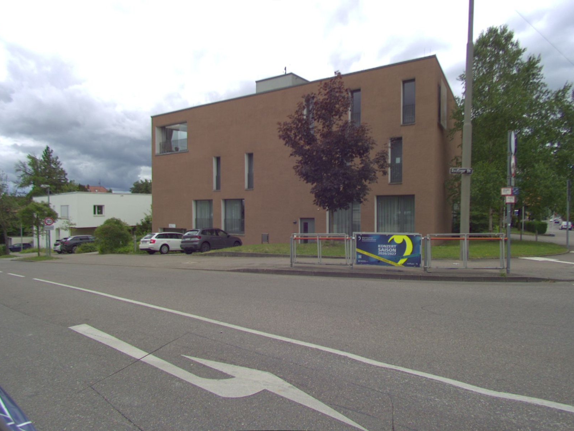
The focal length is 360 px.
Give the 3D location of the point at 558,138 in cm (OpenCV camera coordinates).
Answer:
(1412, -389, 1894)

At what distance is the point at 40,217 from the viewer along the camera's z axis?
86.6 ft

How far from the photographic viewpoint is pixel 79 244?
34.4m

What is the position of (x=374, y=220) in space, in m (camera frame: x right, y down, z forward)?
(5.12, 0.27, 21.10)

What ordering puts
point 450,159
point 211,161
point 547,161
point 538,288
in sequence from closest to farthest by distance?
point 538,288
point 547,161
point 450,159
point 211,161

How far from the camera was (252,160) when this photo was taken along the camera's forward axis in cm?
2621

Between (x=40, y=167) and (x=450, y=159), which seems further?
(x=40, y=167)

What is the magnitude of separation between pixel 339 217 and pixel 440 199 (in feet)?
19.5

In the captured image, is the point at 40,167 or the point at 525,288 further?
the point at 40,167

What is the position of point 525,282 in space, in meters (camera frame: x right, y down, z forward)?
(5.86, 1.61, 8.96)

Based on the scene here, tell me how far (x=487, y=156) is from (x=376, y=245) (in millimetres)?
14329

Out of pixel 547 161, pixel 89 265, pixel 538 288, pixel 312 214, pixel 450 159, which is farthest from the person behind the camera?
pixel 450 159

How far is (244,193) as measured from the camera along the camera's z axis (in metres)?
26.0

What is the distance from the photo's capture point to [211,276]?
38.0 ft

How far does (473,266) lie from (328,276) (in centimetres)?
390

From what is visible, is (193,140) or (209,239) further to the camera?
(193,140)

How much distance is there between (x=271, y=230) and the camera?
24777 millimetres

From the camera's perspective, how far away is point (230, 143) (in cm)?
2656

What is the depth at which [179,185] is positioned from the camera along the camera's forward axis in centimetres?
2940

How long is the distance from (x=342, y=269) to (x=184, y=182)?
21.2m

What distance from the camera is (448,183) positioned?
21615 mm

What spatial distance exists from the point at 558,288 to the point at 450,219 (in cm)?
1743

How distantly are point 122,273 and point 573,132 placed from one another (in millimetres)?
22763
